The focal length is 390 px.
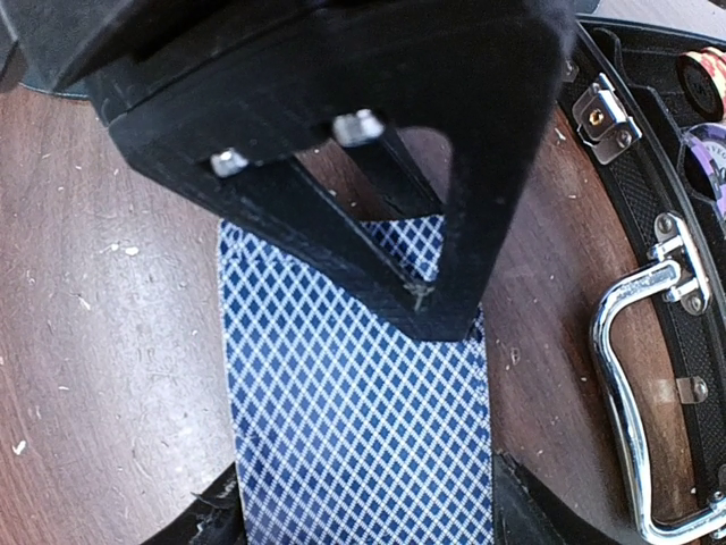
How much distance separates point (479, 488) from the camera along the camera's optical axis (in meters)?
0.078

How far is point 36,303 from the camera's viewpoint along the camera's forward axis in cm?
9.8

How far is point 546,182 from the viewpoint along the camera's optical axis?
5.01 inches

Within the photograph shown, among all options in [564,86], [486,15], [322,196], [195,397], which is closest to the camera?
[486,15]

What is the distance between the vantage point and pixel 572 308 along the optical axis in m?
0.116

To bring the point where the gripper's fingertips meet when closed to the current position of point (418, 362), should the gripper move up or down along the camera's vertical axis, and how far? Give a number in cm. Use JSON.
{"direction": "up", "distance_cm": 3.4}

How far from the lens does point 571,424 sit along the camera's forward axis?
0.106 m

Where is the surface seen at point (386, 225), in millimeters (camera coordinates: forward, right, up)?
(95, 4, 11)

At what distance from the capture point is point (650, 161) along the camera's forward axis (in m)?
0.101

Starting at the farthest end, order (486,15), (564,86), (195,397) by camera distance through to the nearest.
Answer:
(564,86) > (195,397) > (486,15)

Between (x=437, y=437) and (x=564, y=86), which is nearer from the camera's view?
(x=437, y=437)

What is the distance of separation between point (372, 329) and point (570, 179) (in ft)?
0.322

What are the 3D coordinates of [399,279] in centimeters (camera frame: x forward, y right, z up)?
(8.2, 0.7, -0.2)

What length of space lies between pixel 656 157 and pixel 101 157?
7.57 inches

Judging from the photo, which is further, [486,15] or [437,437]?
[437,437]

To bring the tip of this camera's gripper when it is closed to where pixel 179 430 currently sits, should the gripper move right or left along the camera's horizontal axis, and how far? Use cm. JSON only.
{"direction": "left", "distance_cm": 5.6}

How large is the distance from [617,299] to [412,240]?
0.068 metres

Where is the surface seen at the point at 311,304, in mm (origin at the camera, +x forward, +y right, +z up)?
(84, -13, -8)

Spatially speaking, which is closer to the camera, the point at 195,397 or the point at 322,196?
the point at 322,196

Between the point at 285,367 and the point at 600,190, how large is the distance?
0.130 metres

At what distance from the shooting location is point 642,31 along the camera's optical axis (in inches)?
4.70

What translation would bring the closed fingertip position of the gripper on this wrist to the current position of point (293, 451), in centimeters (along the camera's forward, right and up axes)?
(-1.8, -1.7, 1.7)

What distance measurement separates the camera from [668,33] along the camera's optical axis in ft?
0.401

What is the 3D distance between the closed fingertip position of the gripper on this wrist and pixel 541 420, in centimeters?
5.5

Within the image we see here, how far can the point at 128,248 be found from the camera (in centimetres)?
10.7

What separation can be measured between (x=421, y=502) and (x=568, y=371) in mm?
66

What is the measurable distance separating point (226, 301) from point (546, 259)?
3.89 inches
